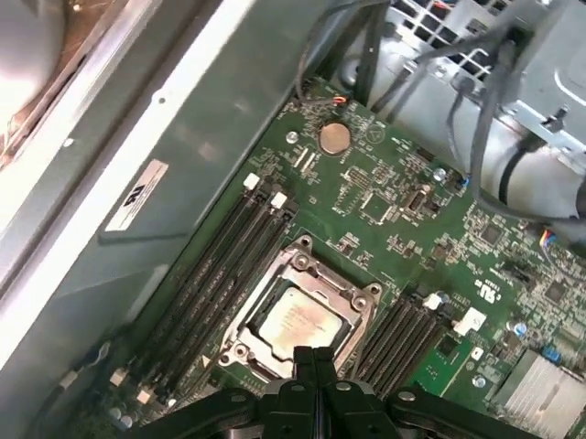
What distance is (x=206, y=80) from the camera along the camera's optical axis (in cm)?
9.6

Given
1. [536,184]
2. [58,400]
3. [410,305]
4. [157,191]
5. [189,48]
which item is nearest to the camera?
[189,48]

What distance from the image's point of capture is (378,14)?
9.47 inches

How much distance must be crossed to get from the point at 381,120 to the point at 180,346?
0.199 meters

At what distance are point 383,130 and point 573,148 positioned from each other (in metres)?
0.106

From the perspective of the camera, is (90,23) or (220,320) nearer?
(220,320)

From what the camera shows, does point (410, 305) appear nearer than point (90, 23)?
Yes

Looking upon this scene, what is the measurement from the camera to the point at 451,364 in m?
0.212

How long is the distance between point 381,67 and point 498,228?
0.138 metres

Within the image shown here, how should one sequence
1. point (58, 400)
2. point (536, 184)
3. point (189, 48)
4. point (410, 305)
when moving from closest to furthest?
point (189, 48), point (58, 400), point (410, 305), point (536, 184)

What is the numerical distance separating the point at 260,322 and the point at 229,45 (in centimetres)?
17.9

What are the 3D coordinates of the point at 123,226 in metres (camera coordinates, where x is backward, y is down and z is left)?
(-0.134, 0.001, 0.062)

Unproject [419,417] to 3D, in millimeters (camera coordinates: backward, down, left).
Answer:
(-101, 55, -36)

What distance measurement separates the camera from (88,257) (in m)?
0.123

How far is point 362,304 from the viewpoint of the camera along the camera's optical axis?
23.3cm

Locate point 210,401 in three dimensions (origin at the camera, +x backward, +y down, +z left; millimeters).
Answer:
(-105, 52, 23)

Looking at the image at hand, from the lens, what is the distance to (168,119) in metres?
0.091

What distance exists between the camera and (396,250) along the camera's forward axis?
0.789ft

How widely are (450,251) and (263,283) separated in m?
0.126

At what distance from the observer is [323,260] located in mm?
240

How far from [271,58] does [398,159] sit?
0.372 ft

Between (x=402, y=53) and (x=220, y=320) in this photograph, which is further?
(x=402, y=53)

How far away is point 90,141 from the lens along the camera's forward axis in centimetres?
9.0
